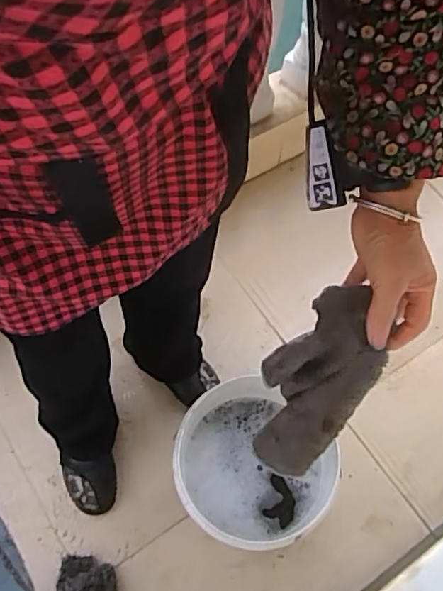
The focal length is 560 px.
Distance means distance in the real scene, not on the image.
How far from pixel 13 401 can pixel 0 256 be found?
2.505ft

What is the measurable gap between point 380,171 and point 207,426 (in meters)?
0.687

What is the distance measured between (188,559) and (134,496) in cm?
16.0

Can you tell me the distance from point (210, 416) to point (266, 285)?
1.421ft

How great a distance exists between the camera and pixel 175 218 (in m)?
0.549

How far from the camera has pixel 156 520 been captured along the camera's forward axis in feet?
3.571

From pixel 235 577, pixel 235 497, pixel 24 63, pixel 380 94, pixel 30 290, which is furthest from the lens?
pixel 235 577

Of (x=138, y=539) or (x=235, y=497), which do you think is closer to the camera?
(x=235, y=497)

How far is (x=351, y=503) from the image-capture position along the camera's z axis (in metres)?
1.147

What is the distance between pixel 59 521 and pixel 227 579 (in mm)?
342

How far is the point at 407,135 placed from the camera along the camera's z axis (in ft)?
1.285

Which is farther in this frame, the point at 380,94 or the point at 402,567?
the point at 402,567

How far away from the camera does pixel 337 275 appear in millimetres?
1347

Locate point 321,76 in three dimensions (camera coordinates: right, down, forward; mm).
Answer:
(74, -161, 419)

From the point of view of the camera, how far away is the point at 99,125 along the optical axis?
262 millimetres

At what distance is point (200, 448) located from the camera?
38.59 inches

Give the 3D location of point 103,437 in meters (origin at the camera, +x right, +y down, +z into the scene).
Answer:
(-0.231, 0.279, 1.098)

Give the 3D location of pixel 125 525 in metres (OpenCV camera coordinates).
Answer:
(-0.185, 0.444, 1.079)

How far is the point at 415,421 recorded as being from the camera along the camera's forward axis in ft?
4.046

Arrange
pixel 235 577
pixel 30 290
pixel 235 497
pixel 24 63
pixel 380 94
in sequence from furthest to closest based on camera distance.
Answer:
pixel 235 577 > pixel 235 497 > pixel 30 290 > pixel 380 94 > pixel 24 63

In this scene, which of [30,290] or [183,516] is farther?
[183,516]

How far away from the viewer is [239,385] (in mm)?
1042

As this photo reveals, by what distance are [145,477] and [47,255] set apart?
2.276 ft
